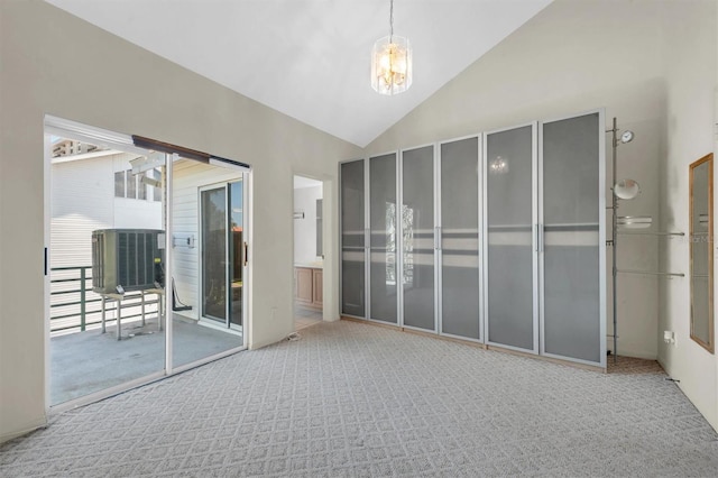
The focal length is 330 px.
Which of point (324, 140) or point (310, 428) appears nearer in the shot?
point (310, 428)

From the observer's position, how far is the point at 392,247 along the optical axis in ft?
14.9

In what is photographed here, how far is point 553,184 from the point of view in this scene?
10.9 feet

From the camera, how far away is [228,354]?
141 inches

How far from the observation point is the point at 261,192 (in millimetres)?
3852

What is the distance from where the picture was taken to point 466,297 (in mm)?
3910

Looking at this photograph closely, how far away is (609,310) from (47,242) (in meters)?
5.21

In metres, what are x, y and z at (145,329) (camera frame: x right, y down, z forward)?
(-2.18, 0.92, 3.32)

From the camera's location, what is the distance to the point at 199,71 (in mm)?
3137

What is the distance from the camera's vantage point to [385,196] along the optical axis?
4590 millimetres

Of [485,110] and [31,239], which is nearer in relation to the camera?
[31,239]

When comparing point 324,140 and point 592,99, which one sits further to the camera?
point 324,140

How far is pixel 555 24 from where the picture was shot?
387cm

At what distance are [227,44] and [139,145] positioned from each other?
47.8 inches

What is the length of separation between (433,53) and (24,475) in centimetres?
505

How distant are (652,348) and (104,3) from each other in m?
5.84

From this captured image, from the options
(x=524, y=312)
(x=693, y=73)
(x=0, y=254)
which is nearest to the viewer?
(x=0, y=254)

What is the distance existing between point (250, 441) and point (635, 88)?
16.0 feet

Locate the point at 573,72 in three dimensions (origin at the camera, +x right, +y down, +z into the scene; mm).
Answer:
(2506, -1943, 3797)

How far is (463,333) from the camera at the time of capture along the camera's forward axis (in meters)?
3.93

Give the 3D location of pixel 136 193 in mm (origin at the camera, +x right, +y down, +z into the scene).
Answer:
(-2048, -418, 2994)

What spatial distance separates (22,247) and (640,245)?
17.8ft

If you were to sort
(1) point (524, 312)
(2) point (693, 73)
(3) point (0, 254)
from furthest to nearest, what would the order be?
(1) point (524, 312) > (2) point (693, 73) > (3) point (0, 254)
